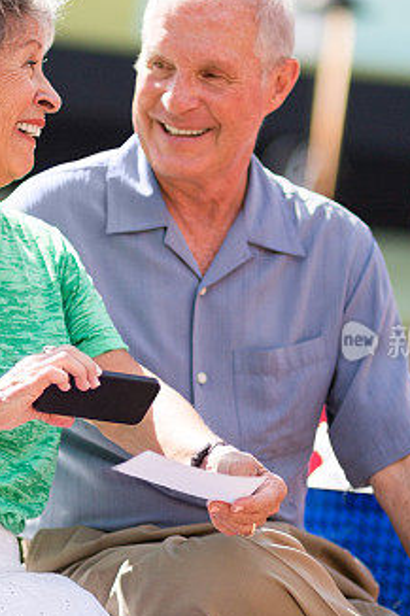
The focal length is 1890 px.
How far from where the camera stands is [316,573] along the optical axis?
302 centimetres

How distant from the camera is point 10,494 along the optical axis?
2.85 metres

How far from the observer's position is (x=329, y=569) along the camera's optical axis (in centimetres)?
318

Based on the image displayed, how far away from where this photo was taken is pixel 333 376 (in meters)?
3.60

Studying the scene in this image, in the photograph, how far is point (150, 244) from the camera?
3.57 m

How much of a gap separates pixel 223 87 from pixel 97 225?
0.36m

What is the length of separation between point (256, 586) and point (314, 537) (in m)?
0.36

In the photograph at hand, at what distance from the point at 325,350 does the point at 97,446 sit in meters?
0.48

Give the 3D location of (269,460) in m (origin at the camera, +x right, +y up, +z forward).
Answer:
(0.12, -0.28, 3.52)

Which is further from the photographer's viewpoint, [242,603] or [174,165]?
[174,165]

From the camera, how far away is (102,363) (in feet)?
10.1

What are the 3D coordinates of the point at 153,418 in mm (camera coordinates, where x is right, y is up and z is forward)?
(-84, -182, 3116)

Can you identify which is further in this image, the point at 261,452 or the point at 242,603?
the point at 261,452

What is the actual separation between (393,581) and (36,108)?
115 centimetres

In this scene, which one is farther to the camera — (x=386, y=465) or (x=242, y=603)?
(x=386, y=465)

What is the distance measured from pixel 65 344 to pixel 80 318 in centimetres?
23

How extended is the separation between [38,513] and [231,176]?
3.16 ft

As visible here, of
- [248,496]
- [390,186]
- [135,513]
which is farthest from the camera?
[390,186]

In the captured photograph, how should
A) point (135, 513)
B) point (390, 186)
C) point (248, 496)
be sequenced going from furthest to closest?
point (390, 186) → point (135, 513) → point (248, 496)

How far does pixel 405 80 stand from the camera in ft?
49.0

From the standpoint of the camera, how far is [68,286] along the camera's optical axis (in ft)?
10.2

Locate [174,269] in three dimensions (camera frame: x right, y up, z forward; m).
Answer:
(-0.06, 0.07, 3.55)

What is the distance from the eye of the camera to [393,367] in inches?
139
